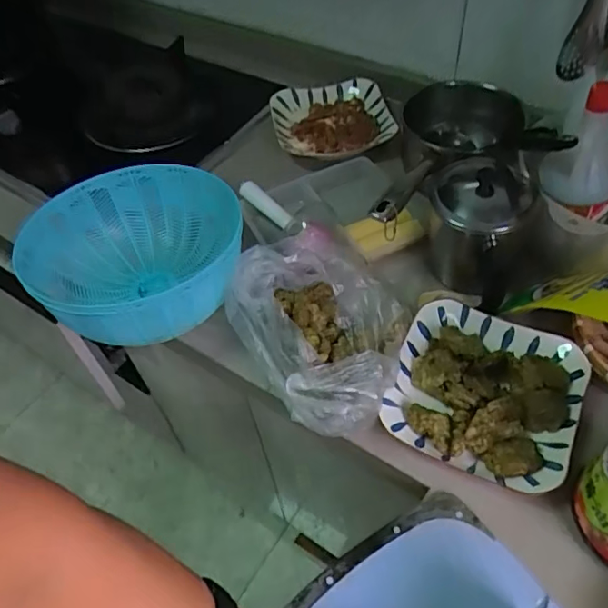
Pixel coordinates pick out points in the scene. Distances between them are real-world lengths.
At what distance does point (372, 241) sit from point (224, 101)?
367 mm

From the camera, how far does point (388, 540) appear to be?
487 millimetres

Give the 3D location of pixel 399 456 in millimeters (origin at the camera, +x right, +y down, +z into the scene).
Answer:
(93, 149, 524)

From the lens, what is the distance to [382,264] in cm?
71.1

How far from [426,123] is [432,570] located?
1.987 ft

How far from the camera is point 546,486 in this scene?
0.480 m

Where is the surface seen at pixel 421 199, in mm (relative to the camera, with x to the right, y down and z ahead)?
(152, -135, 697)

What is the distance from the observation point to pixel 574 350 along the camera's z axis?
552mm

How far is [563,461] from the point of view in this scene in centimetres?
49.3

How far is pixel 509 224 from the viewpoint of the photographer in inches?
22.78

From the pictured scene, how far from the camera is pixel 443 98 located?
769 mm

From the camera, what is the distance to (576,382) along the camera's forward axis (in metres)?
0.548

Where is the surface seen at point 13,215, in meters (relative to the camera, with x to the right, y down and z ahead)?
(-0.429, -0.130, 0.802)

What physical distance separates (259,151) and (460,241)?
377 mm

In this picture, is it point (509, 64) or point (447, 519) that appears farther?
point (509, 64)

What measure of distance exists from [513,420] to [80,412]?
132.7cm

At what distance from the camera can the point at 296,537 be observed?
1.241 meters

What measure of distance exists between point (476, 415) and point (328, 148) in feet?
1.662

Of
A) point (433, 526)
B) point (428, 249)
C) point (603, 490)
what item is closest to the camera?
point (603, 490)

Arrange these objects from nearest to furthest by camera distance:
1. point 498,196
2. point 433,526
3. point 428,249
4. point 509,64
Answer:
point 433,526, point 498,196, point 428,249, point 509,64

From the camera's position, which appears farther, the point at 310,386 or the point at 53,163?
the point at 53,163

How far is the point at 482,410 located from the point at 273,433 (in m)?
0.414

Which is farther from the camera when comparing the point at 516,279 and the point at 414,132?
the point at 414,132
